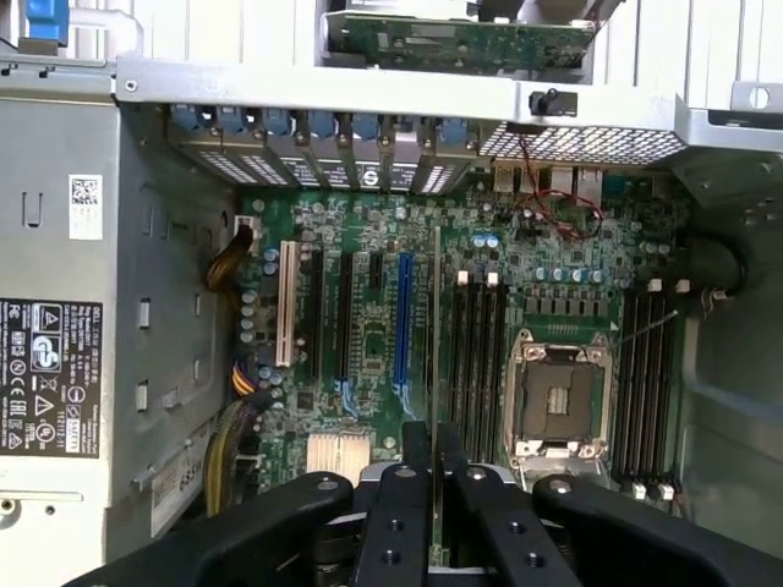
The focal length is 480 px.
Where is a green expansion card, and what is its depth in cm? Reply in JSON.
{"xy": [393, 42], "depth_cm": 30.4}
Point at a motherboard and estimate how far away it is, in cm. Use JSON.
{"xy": [477, 308], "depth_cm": 34.2}
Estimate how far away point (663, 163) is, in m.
0.28
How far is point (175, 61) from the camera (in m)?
0.19
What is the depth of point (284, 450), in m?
0.34
